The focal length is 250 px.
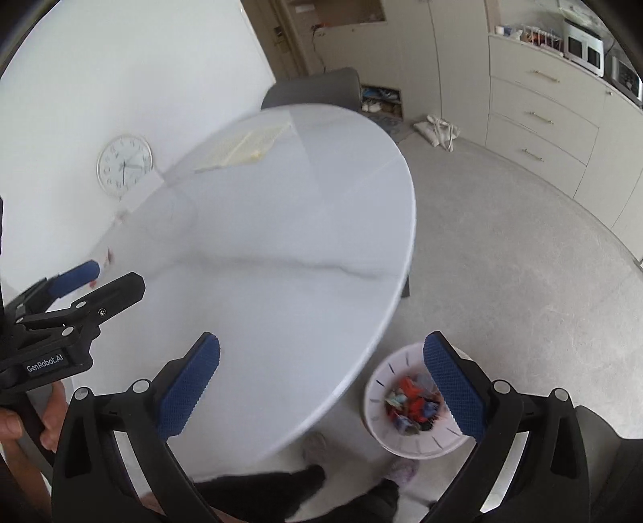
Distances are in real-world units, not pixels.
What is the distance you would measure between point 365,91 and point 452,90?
3.263 ft

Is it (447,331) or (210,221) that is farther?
(447,331)

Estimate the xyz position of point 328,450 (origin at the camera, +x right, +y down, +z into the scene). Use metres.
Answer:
(0.031, 0.750, 0.804)

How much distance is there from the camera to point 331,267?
1.195 ft

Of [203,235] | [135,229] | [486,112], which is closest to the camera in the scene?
[203,235]

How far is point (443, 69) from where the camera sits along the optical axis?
1167 mm

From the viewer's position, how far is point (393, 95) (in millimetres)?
1760

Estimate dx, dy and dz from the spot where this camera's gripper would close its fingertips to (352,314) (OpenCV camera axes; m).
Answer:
(0.040, 0.027, 0.187)

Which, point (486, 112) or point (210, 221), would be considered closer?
point (210, 221)

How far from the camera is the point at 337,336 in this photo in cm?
30.6

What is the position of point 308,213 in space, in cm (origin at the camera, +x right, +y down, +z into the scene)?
(-2.2, -9.5, 44.3)

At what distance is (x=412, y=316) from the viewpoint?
102.6 centimetres

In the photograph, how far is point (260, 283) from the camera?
1.269 feet

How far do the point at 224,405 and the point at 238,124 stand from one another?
3.250 ft

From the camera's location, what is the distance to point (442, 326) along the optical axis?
960 mm

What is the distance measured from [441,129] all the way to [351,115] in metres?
1.396

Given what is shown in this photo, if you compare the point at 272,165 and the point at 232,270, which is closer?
the point at 232,270

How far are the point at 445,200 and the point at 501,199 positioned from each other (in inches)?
15.39

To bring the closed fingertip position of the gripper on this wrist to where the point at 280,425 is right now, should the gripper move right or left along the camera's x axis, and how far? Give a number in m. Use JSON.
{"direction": "left", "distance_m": 0.051}

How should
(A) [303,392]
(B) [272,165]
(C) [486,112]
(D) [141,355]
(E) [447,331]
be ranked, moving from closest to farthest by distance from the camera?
(A) [303,392] → (D) [141,355] → (B) [272,165] → (E) [447,331] → (C) [486,112]

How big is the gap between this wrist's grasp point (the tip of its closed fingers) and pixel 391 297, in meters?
0.205

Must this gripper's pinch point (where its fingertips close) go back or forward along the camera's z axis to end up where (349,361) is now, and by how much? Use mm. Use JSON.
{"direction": "forward", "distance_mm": 155}

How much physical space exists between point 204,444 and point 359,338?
0.277 m

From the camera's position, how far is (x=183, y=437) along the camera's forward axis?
10.71 inches

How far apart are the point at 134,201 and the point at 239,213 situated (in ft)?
2.018

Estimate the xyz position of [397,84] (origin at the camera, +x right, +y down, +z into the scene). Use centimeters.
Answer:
(64.7, -151.6, 159.4)

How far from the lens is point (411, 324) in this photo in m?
1.009
